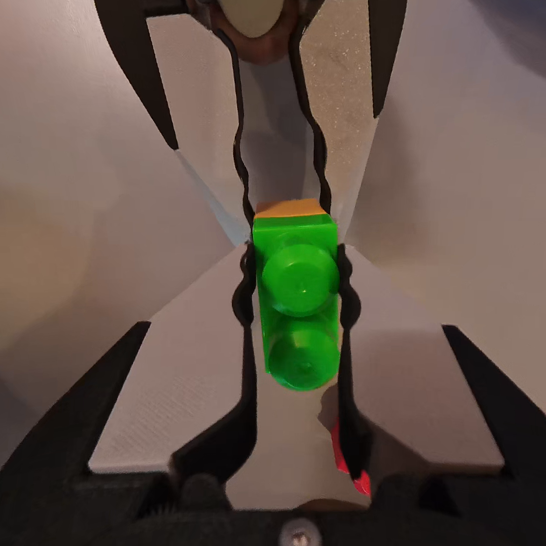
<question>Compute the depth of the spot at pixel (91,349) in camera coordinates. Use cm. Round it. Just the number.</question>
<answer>26</answer>
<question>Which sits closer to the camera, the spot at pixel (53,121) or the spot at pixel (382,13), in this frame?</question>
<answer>spot at pixel (382,13)</answer>
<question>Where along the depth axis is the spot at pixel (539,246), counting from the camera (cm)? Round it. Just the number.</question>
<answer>24</answer>
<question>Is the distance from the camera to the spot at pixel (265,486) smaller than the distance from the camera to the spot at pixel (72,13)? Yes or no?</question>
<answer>no</answer>
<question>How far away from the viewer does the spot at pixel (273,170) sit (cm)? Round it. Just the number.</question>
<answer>24</answer>
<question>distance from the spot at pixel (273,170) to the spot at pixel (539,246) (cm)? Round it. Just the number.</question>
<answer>18</answer>
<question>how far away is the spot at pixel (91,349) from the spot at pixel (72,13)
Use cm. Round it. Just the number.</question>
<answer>20</answer>
